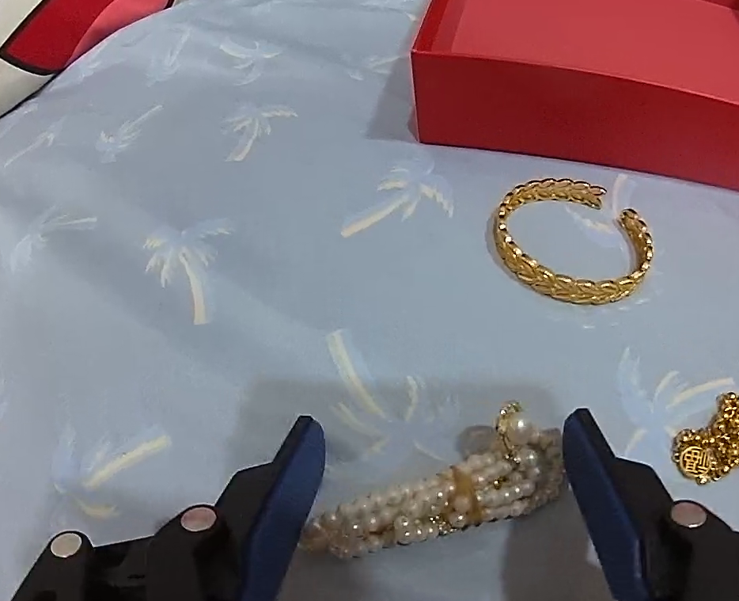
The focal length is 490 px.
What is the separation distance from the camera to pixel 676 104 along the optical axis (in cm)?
15.2

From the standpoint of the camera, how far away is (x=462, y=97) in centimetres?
18.4

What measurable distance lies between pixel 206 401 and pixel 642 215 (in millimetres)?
174

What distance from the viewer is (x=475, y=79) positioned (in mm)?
175

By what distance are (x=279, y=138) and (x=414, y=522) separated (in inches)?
7.17

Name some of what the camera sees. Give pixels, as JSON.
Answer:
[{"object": "pearl bracelet", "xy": [439, 496]}, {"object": "gold chain", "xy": [716, 436]}, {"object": "gold cuff bangle", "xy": [570, 243]}]

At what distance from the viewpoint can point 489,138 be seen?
19.8cm

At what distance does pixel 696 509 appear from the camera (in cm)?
6.5

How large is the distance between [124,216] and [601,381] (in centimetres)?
20.2

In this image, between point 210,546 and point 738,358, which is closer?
point 210,546

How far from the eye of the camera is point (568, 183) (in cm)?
17.6

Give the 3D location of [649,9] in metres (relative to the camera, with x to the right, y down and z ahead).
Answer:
(0.197, -0.217, 0.267)

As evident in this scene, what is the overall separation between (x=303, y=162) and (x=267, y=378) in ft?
0.350

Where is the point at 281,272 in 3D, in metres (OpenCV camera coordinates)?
(-0.031, -0.010, 0.169)

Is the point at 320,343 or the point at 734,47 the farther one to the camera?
the point at 734,47

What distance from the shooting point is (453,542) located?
10.8 centimetres

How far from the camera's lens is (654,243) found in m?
0.162

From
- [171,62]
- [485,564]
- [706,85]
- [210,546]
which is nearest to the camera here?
[210,546]
